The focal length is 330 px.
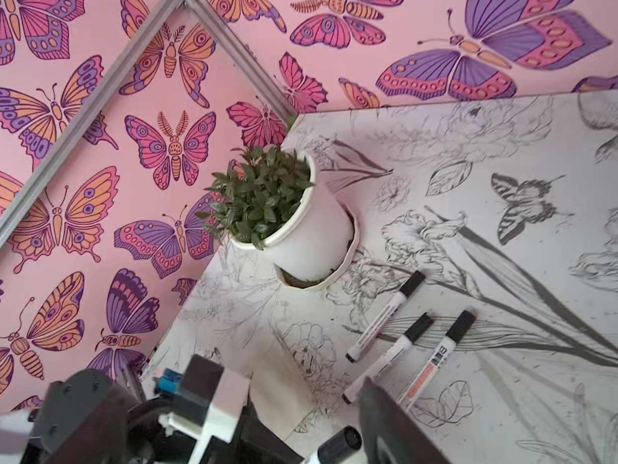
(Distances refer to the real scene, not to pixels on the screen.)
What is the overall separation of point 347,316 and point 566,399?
0.737 feet

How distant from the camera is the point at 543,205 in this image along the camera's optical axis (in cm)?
43.3

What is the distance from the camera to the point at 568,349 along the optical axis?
360 mm

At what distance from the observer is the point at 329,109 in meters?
0.81

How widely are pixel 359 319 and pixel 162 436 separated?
28.5cm

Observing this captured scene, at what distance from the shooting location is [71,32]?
1.800 feet

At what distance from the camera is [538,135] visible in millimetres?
476

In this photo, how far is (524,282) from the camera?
1.325 feet

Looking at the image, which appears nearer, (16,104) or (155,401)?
(155,401)

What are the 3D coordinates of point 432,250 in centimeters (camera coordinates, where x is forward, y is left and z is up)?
(47.7, -15.2, -2.1)

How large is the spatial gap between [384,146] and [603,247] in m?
0.32

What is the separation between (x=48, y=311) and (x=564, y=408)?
807mm

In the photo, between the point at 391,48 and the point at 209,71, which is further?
the point at 209,71

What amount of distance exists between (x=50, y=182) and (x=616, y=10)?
2.760 ft

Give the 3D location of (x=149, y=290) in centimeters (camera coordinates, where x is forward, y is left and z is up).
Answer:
(75.6, 38.7, -13.3)

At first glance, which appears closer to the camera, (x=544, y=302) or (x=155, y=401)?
(x=155, y=401)

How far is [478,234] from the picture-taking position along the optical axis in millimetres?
455

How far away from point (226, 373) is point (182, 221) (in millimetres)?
605

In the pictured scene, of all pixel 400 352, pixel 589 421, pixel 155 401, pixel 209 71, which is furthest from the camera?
pixel 209 71

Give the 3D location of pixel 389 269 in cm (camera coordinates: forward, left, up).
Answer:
(49.6, -10.4, -4.7)

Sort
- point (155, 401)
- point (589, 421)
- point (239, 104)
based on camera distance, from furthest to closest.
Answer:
point (239, 104) → point (589, 421) → point (155, 401)

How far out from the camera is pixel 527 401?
0.36 metres

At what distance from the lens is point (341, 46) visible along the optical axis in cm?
62.0
